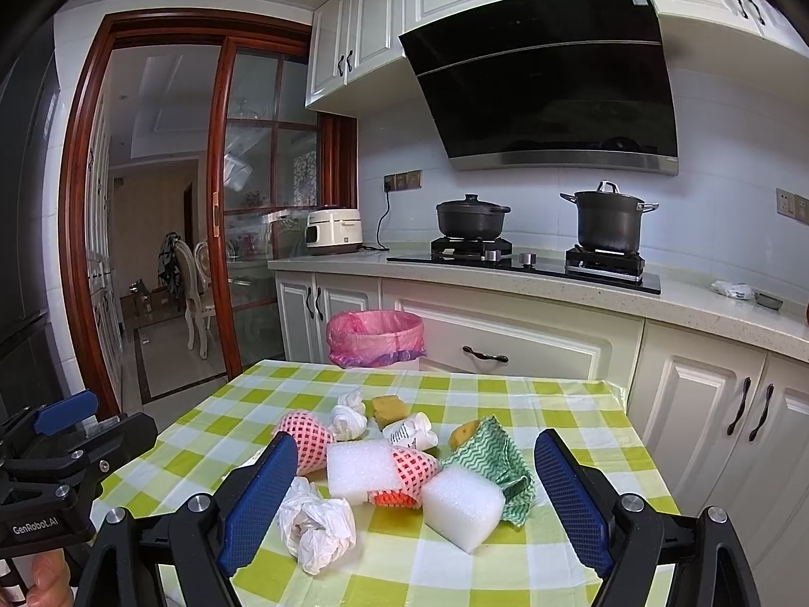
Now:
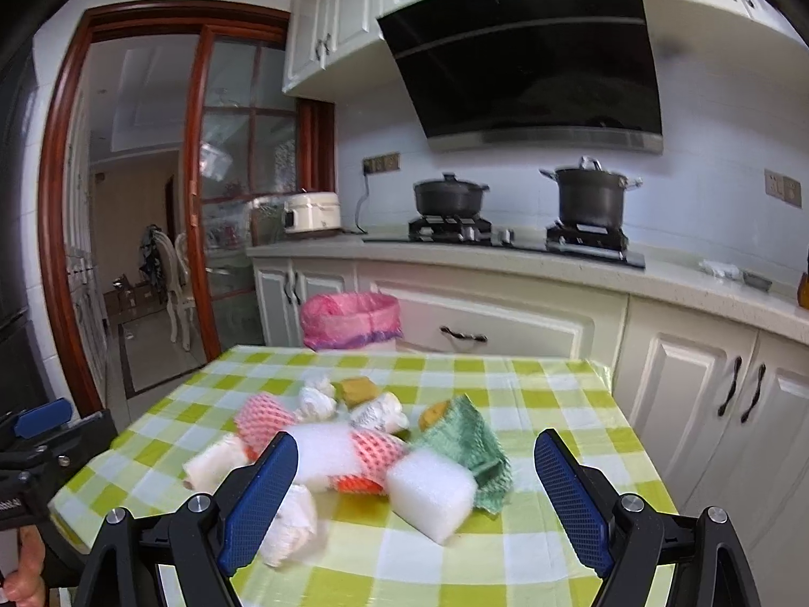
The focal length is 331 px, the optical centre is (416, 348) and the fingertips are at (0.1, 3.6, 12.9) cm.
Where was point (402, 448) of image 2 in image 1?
[436, 465]
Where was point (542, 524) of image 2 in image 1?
[562, 535]
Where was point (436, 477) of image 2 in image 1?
[468, 492]
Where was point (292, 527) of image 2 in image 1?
[334, 538]
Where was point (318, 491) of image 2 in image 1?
[356, 504]
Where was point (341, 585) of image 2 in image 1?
[378, 591]
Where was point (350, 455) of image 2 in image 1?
[388, 471]
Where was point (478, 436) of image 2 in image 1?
[505, 454]
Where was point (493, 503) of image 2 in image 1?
[518, 517]
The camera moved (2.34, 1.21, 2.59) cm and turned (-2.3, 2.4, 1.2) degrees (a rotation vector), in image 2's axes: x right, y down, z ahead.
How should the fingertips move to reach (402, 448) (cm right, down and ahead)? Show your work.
Match in image 1: (436, 465)
Lens distortion: too large to triangulate
Depth ≈ 32.9 cm
Right of the camera ≈ -1.5 cm
Down from the camera ≈ 10.3 cm
Offset = (right, down, depth) − fingertips = (-1.5, 10.3, 32.9) − (0.1, 3.6, 12.9) = (-1.6, 6.7, 20.0) cm
Between the fingers? no
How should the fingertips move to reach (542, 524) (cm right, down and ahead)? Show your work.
Match in image 1: (562, 535)
Lens distortion: too large to triangulate
Depth ≈ 27.9 cm
Right of the camera ≈ 12.5 cm
Down from the camera ≈ 17.5 cm
Offset = (right, down, depth) − fingertips = (12.5, 17.5, 27.9) − (0.1, 3.6, 12.9) = (12.4, 13.9, 15.0) cm
Between the fingers? no
